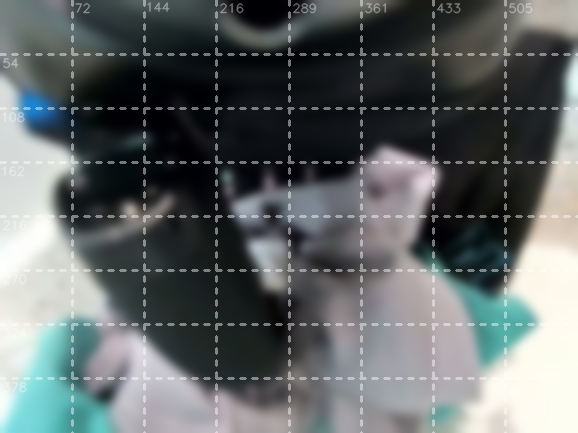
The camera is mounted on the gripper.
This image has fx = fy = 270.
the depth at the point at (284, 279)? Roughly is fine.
9 cm.
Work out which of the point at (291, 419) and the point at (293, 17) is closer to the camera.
The point at (293, 17).
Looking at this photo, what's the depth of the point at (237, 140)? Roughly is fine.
6 cm.
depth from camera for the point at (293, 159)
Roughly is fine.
7 cm.
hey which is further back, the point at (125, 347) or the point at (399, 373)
The point at (125, 347).
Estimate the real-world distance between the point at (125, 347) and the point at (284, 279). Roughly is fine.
8 cm.
